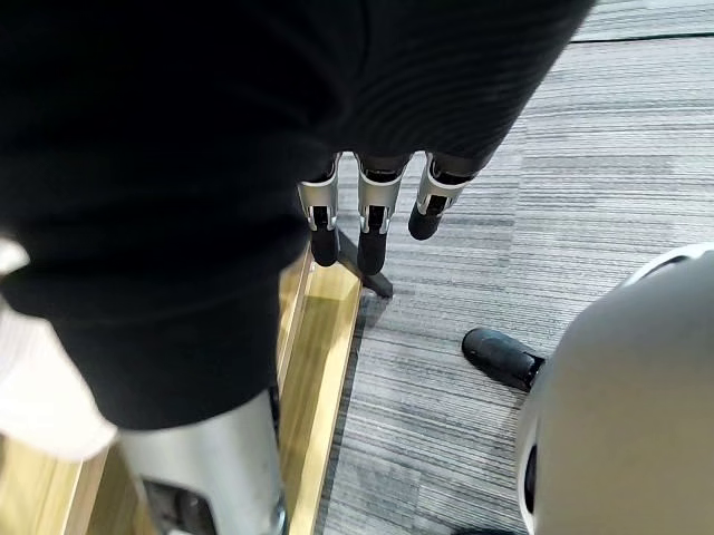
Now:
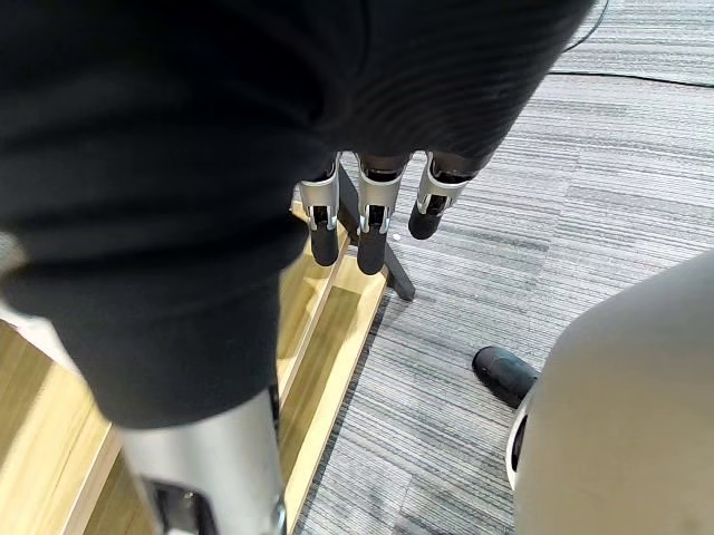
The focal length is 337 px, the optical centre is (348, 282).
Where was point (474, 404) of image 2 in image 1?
[470, 389]
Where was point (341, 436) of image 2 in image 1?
[344, 446]
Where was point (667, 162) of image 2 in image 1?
[612, 118]
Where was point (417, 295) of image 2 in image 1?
[396, 291]
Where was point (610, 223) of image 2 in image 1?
[569, 187]
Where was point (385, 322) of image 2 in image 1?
[369, 323]
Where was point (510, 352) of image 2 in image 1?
[496, 331]
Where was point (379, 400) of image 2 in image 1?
[376, 402]
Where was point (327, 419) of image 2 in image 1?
[326, 431]
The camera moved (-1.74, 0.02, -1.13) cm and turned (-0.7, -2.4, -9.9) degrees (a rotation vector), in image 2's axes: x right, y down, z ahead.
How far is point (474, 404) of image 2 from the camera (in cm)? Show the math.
Same point in image 1: (470, 389)
Lens distortion: small
Without the rotation = (470, 389) rotated by (0.7, 2.4, 9.9) degrees = (465, 407)
Shift in x = 465 - 474 = -9 px, too small to triangulate
Estimated depth ≈ 52.5 cm
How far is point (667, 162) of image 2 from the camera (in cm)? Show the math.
Same point in image 1: (612, 118)
Lens distortion: small
Without the rotation = (612, 118) rotated by (0.7, 2.4, 9.9) degrees = (663, 158)
Shift in x = 663 - 667 = -4 px, too small to triangulate
Estimated depth ≈ 52.8 cm
